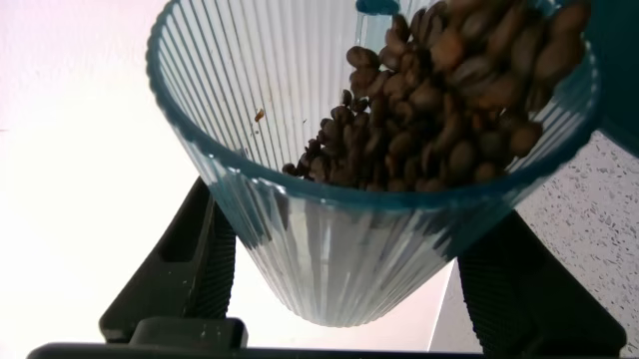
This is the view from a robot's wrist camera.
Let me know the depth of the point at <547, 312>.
2.7 inches
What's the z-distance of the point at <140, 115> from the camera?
13.7 inches
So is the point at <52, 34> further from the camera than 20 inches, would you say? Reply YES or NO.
NO
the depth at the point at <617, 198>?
7.3 inches
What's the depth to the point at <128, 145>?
14.3 inches
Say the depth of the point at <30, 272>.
17.9 inches
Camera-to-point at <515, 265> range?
3.1 inches
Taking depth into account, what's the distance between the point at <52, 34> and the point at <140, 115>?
3.9 inches
